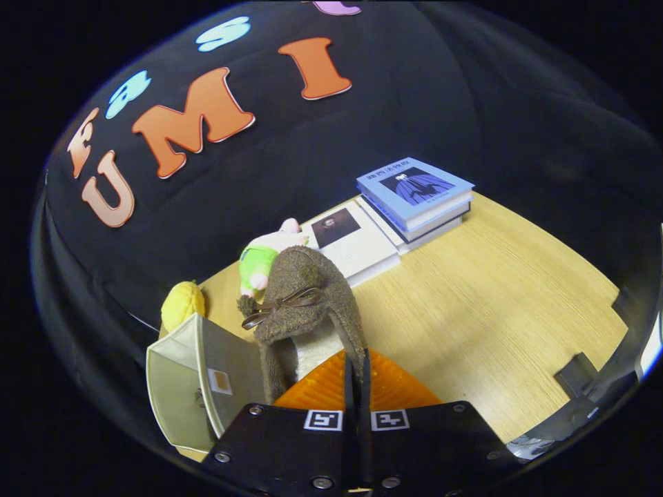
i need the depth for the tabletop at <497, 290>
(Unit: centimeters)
About 27.0 cm
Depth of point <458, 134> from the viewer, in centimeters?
About 64.1 cm
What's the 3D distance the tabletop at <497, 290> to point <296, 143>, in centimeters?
About 66.7 cm
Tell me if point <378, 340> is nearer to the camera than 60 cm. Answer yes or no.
Yes
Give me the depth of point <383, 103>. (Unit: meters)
About 0.578 m
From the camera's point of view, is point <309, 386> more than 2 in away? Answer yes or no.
Yes
